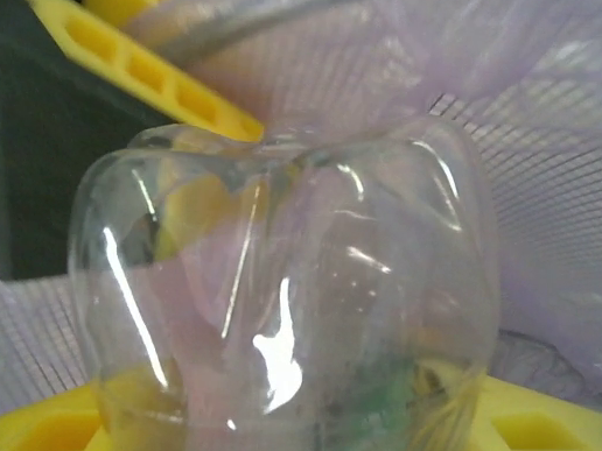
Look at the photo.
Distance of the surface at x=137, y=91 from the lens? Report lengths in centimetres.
8.3 centimetres
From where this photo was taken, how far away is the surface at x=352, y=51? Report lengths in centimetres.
9.0 centimetres
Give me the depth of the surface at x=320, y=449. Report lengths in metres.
0.042 metres
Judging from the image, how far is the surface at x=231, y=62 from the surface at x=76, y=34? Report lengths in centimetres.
4.3 centimetres
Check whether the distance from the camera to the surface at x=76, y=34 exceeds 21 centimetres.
nope
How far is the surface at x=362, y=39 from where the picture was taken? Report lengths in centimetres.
8.9 centimetres
